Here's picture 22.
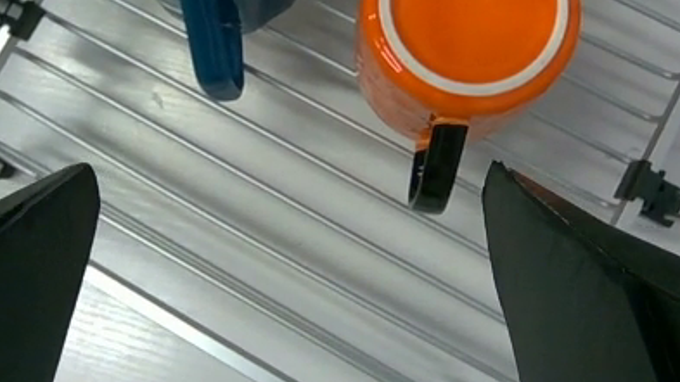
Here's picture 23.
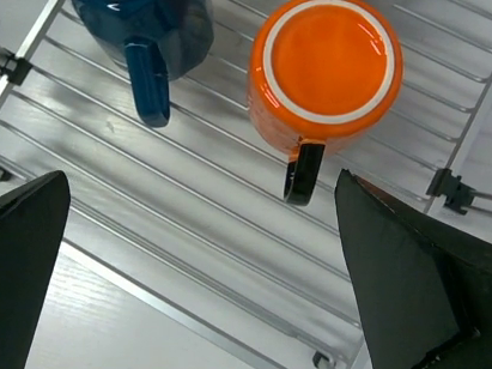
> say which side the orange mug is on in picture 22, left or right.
right
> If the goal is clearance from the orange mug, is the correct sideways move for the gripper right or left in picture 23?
left
